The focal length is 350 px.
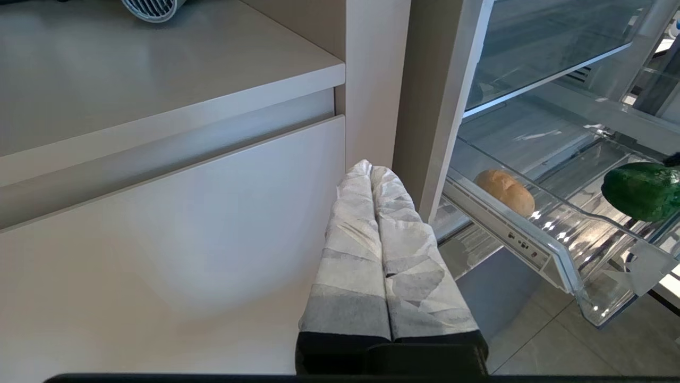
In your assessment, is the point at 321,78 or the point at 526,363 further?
the point at 526,363

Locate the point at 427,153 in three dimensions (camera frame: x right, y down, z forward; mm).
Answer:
(106, -56, 425)

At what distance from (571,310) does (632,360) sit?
22.1cm

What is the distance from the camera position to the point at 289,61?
0.973 ft

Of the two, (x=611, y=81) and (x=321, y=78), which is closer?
(x=321, y=78)

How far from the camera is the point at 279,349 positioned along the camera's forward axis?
53.7 centimetres

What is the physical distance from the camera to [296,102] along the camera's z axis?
0.980ft

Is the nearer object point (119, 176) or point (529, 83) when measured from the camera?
point (119, 176)

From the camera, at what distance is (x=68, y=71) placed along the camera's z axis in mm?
283

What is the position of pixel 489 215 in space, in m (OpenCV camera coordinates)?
(0.208, 0.023, 0.491)

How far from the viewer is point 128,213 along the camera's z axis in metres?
0.265

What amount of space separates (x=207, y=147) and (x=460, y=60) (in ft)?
0.847

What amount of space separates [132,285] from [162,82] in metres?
0.177

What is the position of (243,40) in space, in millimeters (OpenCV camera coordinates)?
(-94, -152, 330)

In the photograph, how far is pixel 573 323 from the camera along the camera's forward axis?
129.6 cm

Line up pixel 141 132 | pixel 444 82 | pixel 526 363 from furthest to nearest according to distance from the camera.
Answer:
pixel 526 363, pixel 444 82, pixel 141 132

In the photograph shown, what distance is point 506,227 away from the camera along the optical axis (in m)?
0.475

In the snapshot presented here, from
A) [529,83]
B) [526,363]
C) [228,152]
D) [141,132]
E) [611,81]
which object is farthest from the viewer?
[526,363]

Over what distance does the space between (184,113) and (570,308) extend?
5.064 feet

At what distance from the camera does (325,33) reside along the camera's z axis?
11.90 inches

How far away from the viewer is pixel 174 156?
0.266m

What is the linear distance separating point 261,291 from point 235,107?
241 millimetres

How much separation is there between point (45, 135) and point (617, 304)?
551 millimetres
